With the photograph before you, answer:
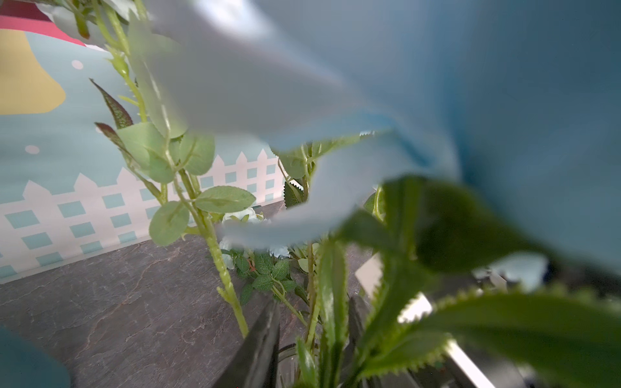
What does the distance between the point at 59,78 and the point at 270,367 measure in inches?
19.42

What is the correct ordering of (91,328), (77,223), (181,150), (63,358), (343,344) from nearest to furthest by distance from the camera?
(343,344), (181,150), (63,358), (91,328), (77,223)

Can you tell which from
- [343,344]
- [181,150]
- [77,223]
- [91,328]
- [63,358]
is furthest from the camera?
[77,223]

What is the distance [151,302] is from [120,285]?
72mm

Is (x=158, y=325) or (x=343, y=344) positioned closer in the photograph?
(x=343, y=344)

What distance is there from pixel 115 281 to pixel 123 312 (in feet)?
0.226

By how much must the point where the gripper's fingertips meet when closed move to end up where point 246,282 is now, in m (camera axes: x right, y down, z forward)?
(-0.141, 0.136, 0.363)

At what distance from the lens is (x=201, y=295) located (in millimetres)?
422

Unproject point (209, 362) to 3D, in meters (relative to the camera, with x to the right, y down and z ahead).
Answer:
(-0.167, 0.261, 0.346)

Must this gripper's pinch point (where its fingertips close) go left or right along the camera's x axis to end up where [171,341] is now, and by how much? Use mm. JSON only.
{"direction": "left", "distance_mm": 234}

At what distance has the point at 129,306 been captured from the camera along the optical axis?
0.385 metres

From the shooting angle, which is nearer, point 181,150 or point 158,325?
point 181,150

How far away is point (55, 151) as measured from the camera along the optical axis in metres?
0.363

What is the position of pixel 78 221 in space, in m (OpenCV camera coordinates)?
(-0.467, 0.063, 0.431)

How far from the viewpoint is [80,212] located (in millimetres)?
425

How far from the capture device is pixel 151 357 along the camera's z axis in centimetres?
33.7

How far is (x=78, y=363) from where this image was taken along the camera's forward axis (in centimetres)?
31.7

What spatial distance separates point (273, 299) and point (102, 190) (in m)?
0.397

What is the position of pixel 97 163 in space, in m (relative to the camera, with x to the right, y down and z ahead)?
(-0.404, -0.042, 0.404)

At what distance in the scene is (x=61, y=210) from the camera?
0.405 metres

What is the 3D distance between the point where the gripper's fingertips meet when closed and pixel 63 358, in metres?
0.467

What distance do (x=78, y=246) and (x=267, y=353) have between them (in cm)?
60.9

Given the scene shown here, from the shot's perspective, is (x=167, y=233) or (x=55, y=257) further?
(x=55, y=257)

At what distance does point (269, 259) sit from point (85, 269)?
352 mm

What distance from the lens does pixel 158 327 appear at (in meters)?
0.369

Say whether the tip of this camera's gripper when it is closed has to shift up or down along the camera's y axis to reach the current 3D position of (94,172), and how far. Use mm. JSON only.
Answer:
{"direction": "up", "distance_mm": 77}

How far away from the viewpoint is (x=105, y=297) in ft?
1.275
